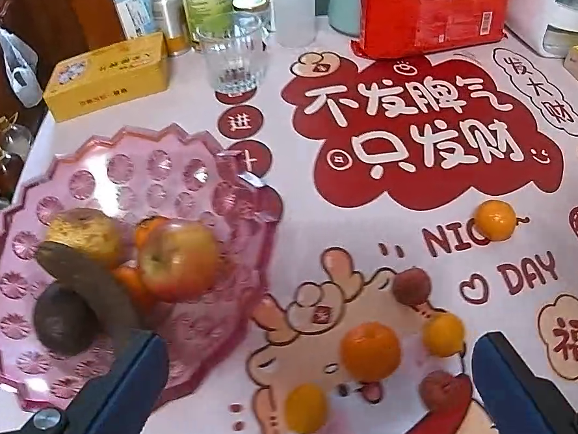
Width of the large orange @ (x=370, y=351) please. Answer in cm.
4.2 cm.
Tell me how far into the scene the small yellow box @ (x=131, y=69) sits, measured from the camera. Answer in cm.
46.4 cm.
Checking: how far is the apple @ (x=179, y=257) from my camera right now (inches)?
10.9 in.
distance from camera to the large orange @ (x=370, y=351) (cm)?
27.1 cm.
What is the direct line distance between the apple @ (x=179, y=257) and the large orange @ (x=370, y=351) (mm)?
152 mm.
